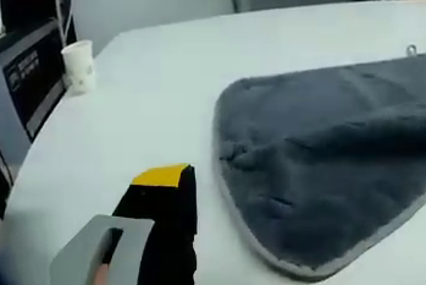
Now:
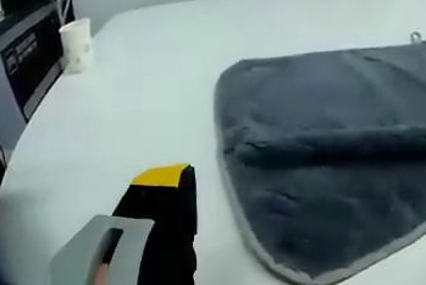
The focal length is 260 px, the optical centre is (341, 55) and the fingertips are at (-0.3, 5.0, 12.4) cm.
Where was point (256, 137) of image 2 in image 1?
[254, 150]
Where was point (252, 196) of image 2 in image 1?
[249, 200]
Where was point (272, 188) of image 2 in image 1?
[269, 192]
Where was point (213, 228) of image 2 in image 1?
[212, 234]
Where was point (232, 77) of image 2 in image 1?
[232, 95]
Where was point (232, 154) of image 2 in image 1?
[230, 162]
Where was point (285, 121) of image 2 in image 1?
[281, 132]
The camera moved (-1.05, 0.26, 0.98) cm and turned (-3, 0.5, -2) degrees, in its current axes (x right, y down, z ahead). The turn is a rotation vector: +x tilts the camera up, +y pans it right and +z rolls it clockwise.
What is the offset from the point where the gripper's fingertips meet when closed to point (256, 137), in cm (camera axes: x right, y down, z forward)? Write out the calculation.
Match in image 1: (254, 150)
Lens distortion: too large to triangulate
Depth ≈ 20.9 cm
Right of the camera ≈ -7.3 cm
Down from the camera ≈ 7.1 cm
From the fingertips = (right, down, depth) - fingertips = (-7.3, 7.1, 20.9) - (-0.3, 5.0, 12.4) = (-7.0, 2.1, 8.5) cm
Is that point where the fingertips would close? no
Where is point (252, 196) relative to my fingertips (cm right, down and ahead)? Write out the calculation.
Match in image 1: (249, 200)
Lens distortion: too large to triangulate
Depth ≈ 15.9 cm
Right of the camera ≈ -6.4 cm
Down from the camera ≈ 10.1 cm
From the fingertips = (right, down, depth) - fingertips = (-6.4, 10.1, 15.9) - (-0.3, 5.0, 12.4) = (-6.1, 5.1, 3.5) cm
Is that point where the fingertips would close? no
